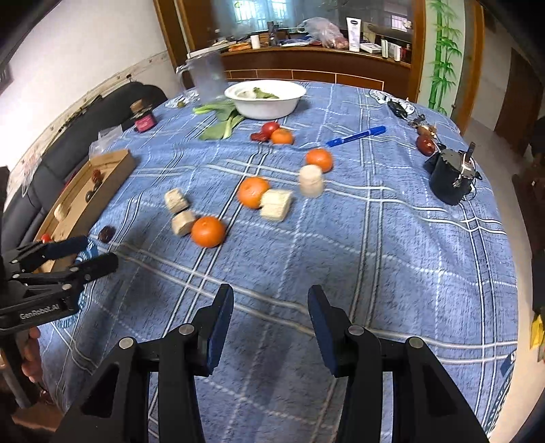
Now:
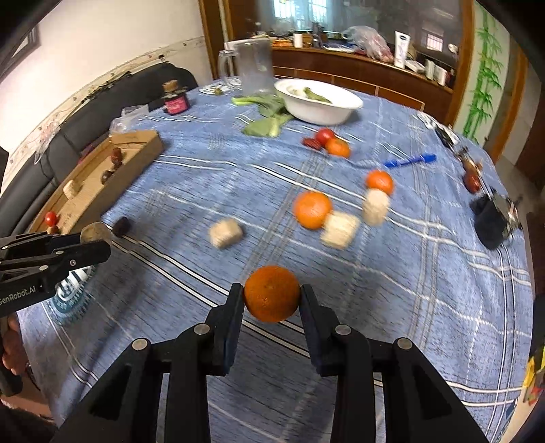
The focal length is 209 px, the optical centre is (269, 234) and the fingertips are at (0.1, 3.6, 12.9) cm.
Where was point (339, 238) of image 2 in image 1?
[274, 210]
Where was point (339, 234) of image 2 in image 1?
[274, 207]
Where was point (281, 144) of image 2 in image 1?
[233, 143]
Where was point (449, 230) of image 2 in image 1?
[395, 190]
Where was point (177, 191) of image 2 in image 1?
[148, 198]
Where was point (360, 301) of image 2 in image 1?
[300, 263]
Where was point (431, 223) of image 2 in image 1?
[374, 187]
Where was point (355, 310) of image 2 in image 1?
[295, 271]
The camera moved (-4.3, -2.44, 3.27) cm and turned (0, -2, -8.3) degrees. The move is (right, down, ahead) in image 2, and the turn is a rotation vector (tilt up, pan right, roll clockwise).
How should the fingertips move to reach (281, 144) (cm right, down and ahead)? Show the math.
Same point in image 1: (233, 143)
Lens distortion: too large to triangulate
Depth by eye ≈ 26.2 cm
Right of the camera ≈ 1.7 cm
Down from the camera ≈ -12.2 cm
Offset = (right, down, depth) − fingertips = (1.7, -12.2, 26.2) − (0.1, 3.6, 12.9) = (1.6, -15.8, 13.3) cm
Between the fingers? no
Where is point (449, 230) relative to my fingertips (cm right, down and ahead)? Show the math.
Same point in image 1: (395, 190)
Lens distortion: too large to triangulate
Depth by eye ≈ 16.8 cm
Right of the camera ≈ 20.0 cm
Down from the camera ≈ -0.5 cm
Offset = (right, down, depth) − fingertips = (20.0, -0.5, 16.8) − (0.1, 3.6, 12.9) = (19.9, -4.1, 3.9) cm
Between the fingers? no
